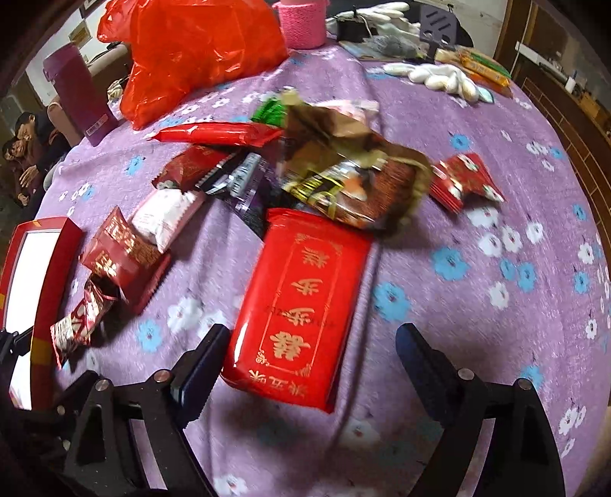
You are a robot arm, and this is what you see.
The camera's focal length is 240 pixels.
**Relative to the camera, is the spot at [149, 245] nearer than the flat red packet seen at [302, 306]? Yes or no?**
No

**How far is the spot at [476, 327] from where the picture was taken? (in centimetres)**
I'd estimate 10.7 centimetres.

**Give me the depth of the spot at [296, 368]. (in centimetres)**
Roughly 9.5 centimetres.

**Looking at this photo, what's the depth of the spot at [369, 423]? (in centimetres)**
It's roughly 9.2 centimetres from the lens.

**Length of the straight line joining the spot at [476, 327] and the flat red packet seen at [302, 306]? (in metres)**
My estimate is 0.104 metres.

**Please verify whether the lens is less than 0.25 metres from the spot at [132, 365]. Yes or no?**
Yes

